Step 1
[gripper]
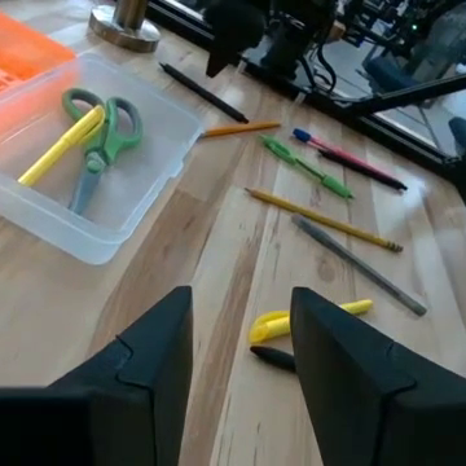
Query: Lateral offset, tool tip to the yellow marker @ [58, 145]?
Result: 0.125 m left
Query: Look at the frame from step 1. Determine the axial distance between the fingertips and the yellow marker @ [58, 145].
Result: 0.223 m
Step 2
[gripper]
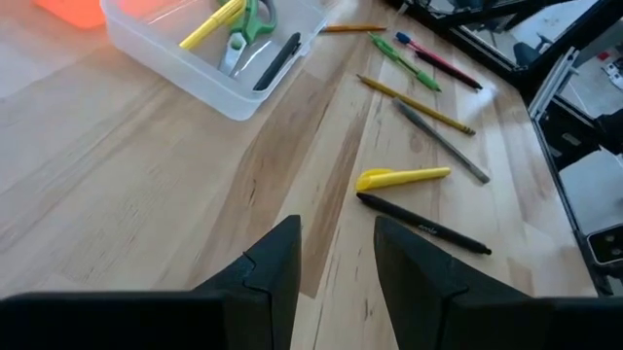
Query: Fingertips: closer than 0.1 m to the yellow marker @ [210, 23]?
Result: No
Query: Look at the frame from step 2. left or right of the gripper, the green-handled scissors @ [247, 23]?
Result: Left
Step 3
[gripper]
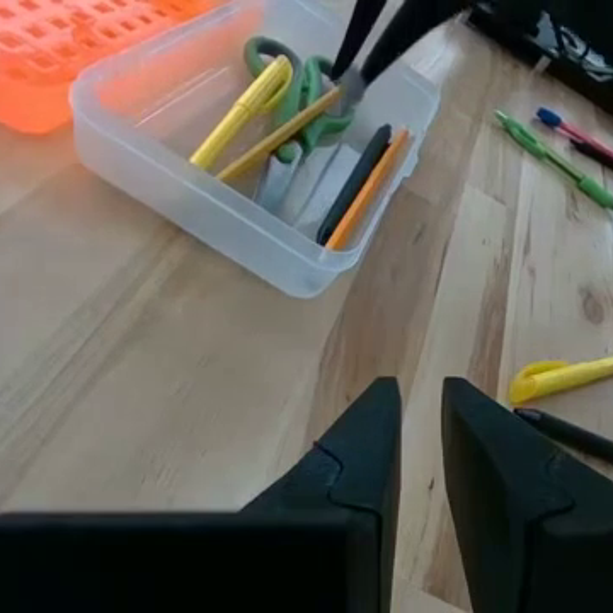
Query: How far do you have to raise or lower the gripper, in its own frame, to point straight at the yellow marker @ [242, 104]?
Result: 0.059 m up
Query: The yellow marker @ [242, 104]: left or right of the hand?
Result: Left
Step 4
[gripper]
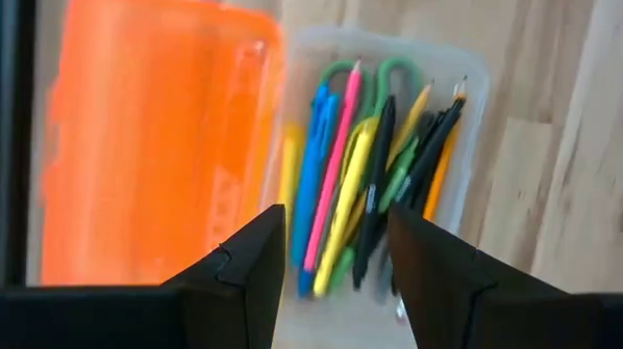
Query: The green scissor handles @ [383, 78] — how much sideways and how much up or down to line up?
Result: 0.040 m right, 0.032 m up
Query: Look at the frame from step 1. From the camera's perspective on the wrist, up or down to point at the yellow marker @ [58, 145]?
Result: Up
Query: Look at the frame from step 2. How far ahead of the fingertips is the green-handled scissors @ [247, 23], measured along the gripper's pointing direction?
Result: 0.261 m
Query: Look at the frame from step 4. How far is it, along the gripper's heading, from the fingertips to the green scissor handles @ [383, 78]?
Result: 0.149 m
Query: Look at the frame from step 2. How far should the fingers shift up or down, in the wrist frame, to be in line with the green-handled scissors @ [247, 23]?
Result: 0.094 m up
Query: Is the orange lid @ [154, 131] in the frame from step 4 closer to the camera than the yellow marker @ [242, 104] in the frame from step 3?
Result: Yes
